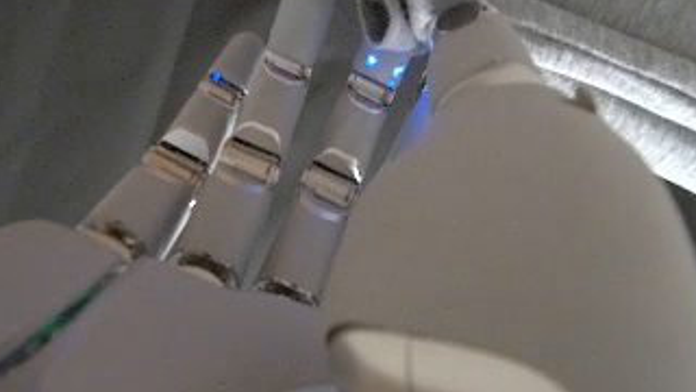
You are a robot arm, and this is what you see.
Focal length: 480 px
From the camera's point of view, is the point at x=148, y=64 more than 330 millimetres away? yes
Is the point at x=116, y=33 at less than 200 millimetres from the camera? no
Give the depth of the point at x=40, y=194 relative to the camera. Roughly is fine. About 516 millimetres.
